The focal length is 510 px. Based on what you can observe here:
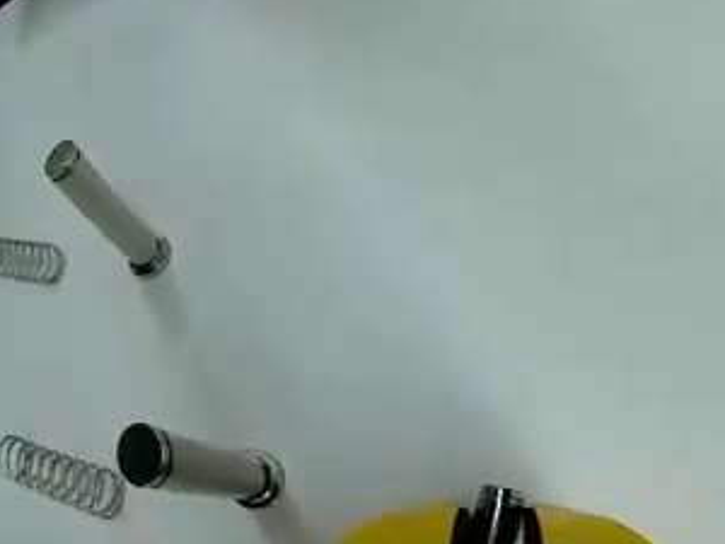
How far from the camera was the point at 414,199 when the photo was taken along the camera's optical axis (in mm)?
165

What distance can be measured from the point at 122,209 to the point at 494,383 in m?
0.122

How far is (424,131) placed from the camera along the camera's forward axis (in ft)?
0.583

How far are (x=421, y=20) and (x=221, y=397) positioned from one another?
0.573 ft

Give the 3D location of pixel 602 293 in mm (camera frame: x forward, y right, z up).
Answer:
(139, 70, -6)

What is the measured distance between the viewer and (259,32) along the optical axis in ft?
0.735

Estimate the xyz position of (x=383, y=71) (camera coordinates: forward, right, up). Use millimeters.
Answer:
(196, 6, 81)

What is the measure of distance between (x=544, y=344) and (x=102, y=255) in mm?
160

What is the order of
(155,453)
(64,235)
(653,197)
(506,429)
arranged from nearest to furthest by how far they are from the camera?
(155,453)
(506,429)
(653,197)
(64,235)

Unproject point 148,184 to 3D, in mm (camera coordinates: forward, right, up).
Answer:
(190, -87, 34)

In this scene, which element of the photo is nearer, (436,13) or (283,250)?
(283,250)

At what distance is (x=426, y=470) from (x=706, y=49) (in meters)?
0.218

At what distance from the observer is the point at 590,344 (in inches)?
5.23

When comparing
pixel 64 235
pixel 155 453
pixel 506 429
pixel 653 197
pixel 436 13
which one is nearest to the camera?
pixel 155 453

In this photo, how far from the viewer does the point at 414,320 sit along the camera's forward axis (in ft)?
0.479

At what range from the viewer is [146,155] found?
0.198 metres

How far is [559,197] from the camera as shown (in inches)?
6.16

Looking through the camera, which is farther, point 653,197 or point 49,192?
point 49,192

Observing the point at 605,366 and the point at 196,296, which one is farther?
the point at 196,296

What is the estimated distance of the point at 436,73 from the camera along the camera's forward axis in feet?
0.627

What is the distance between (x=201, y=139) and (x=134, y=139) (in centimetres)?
3.8

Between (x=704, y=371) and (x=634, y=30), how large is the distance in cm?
16.0

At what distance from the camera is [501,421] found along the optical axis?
0.420 feet
